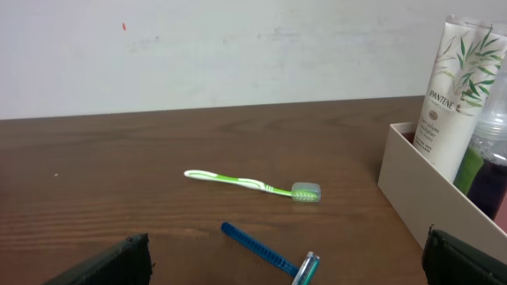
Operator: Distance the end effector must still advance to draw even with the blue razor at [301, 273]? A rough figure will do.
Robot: roughly 11 cm
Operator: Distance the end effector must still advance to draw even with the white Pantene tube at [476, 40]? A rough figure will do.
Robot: roughly 18 cm
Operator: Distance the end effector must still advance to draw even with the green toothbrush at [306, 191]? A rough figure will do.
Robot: roughly 22 cm
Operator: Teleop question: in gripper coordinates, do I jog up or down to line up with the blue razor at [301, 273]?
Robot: down
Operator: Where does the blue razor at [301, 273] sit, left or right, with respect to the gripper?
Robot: right
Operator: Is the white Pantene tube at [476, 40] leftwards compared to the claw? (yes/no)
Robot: no
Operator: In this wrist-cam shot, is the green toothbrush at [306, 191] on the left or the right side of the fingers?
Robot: right
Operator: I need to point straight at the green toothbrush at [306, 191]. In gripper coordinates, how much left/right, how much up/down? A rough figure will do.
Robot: 3 cm right and 14 cm down
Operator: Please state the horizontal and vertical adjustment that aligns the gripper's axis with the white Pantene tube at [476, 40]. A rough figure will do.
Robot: 16 cm right and 5 cm up
